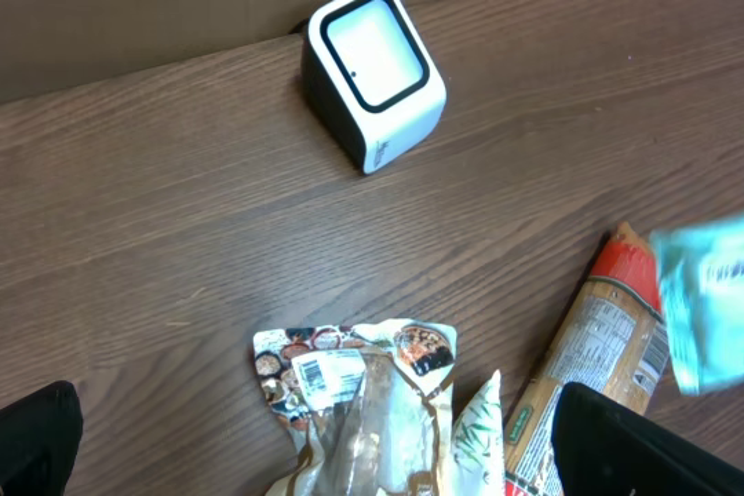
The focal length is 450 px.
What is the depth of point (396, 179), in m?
0.410
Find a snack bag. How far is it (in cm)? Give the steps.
Pixel: (356, 380)
Edge pixels: (272, 407), (449, 407)
Size in the image = 449 - 272 = 177 px
True size ≈ 13.1 cm
Distance = focal length · true size / size in the image = 450 · 13.1 / 177 = 33.3 cm
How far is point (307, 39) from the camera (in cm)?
34.0
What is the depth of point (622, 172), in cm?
43.6
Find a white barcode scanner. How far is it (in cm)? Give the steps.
Pixel: (374, 88)
Edge pixels: (312, 108), (424, 48)
Size in the image = √((424 - 312)² + (108 - 48)²) = 127 px
True size ≈ 10.6 cm
Distance = focal length · true size / size in the image = 450 · 10.6 / 127 = 37.6 cm
